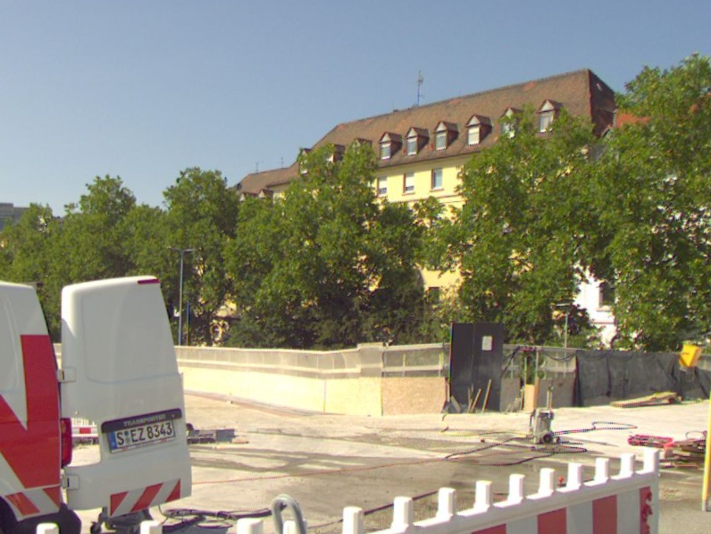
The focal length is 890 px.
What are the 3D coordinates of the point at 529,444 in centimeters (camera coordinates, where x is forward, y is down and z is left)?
(1475, 270, -266)

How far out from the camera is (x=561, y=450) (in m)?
14.2

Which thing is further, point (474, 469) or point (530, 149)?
point (530, 149)

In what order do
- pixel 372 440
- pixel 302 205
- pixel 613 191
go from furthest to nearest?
pixel 302 205
pixel 613 191
pixel 372 440

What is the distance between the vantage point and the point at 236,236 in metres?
70.6

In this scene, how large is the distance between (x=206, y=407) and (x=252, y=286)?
43.3m

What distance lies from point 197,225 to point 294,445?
62.3m

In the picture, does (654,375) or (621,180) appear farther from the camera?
(621,180)

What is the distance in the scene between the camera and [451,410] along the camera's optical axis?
857 inches

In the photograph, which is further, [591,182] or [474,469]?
[591,182]

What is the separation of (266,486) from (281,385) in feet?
60.6

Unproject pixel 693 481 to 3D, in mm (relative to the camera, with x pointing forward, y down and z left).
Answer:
(11538, 2484, -3922)

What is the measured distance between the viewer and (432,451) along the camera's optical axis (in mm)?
13620

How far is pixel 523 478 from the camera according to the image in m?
11.1

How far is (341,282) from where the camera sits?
6458 centimetres

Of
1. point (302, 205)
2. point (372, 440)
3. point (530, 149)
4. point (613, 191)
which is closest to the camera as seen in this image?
point (372, 440)

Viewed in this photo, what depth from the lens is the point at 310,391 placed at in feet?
87.4

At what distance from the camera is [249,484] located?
33.6ft

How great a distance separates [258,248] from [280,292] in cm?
584

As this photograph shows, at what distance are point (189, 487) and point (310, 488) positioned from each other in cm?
137

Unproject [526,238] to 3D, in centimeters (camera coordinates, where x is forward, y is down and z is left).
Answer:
(5498, -150, -954)

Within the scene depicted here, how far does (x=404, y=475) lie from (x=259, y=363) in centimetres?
1916

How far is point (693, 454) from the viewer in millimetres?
13319
